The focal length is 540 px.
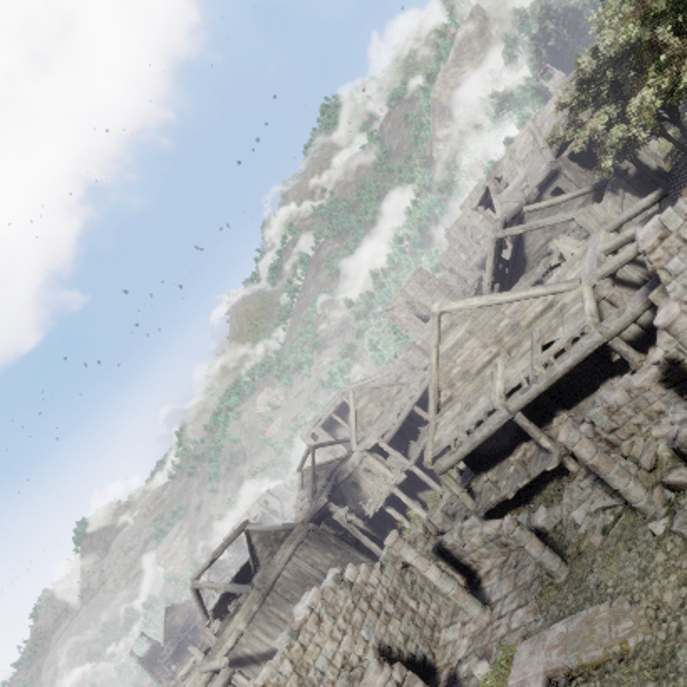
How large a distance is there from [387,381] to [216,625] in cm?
3872

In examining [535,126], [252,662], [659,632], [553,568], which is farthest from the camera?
[535,126]

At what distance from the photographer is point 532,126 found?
116ft

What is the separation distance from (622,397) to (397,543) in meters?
7.90

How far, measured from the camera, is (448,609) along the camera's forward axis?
1867 centimetres

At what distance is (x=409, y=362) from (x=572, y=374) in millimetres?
38630

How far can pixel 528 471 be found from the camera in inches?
732

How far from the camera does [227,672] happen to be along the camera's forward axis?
75.2ft

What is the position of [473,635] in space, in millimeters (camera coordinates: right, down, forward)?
(4154, 9265, 16120)

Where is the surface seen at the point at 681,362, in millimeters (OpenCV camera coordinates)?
(8528, 508, 12854)

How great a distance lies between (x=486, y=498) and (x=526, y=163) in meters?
23.9

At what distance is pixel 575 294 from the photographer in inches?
693

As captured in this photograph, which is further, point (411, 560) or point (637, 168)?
point (637, 168)

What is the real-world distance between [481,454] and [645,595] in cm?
1166

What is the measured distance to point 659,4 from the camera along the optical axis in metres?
10.6

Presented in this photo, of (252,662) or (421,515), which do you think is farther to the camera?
(421,515)

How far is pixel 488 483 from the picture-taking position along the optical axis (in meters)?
19.7

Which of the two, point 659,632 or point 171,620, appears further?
point 171,620

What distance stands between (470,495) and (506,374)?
5.41 meters

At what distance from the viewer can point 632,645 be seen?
996 centimetres

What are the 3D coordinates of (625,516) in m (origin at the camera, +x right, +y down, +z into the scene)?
(7.20, 4.42, 12.84)

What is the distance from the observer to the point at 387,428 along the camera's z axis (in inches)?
1443

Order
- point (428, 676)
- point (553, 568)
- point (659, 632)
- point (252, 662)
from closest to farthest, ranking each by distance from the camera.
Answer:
1. point (659, 632)
2. point (553, 568)
3. point (428, 676)
4. point (252, 662)
